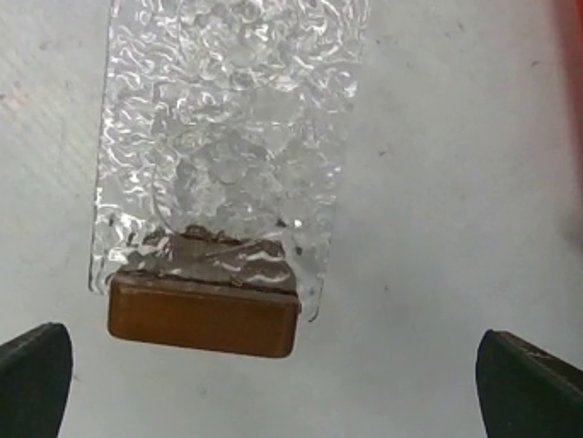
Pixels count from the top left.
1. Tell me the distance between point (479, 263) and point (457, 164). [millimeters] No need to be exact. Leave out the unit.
44
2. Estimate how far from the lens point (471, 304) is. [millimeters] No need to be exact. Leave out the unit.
290
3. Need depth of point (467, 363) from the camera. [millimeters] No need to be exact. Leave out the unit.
296
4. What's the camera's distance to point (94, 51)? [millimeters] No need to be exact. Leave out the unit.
261
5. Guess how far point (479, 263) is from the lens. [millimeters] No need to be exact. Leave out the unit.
286
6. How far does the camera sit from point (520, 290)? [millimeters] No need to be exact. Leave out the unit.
290
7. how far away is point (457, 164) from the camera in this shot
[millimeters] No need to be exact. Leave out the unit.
276
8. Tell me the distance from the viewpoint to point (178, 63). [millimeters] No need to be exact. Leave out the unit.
263
